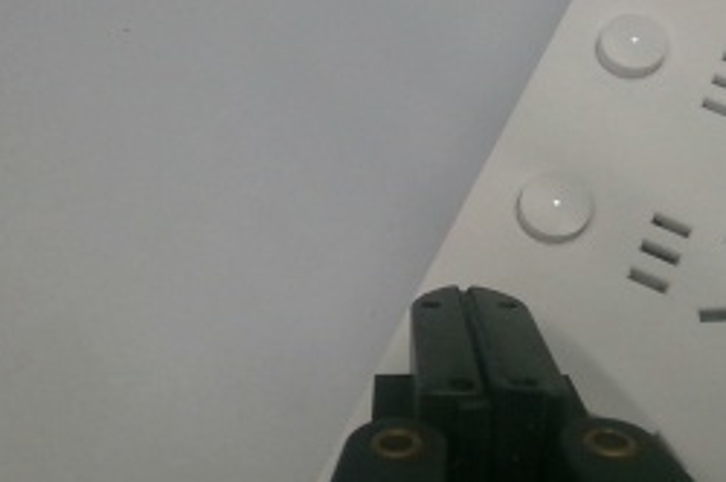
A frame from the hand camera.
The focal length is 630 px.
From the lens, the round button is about 0.12 m away.
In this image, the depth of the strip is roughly 0.12 m.
